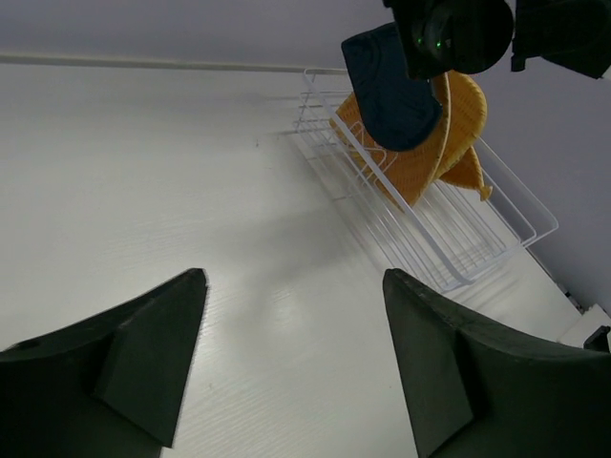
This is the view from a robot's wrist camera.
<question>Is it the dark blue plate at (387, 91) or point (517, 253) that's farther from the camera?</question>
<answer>Point (517, 253)</answer>
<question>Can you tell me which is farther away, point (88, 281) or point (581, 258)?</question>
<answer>Point (581, 258)</answer>
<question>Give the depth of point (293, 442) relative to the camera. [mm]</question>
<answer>368 millimeters</answer>
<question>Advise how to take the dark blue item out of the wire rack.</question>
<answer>Grip it gently by its exposed edge and lift it straight up so it doesn't catch on the wires.</answer>
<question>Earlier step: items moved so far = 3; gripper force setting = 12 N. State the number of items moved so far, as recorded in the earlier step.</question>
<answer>3 items</answer>
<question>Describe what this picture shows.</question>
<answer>A white wire rack holding dark blue and orange-yellow items stands on a pale surface, with dark gripper fingers at the bottom and a dark mechanical part at the upper right.</answer>
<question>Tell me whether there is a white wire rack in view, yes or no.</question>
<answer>Yes, there is.</answer>
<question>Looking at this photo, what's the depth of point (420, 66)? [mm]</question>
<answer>381 millimeters</answer>
